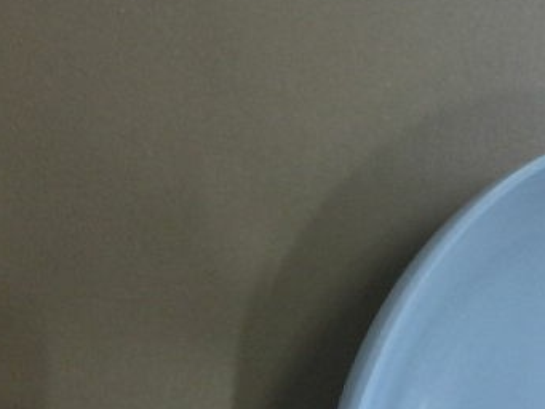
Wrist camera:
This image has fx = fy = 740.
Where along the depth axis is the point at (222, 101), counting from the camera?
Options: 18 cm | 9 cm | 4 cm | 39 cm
18 cm
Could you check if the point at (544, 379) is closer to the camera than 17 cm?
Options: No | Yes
No
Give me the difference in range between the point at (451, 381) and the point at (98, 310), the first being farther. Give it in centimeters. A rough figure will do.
4 cm.
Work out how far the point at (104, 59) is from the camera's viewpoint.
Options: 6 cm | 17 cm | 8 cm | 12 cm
17 cm
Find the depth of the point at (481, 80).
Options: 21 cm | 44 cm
21 cm
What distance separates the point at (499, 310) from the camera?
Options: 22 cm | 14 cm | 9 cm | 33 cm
22 cm
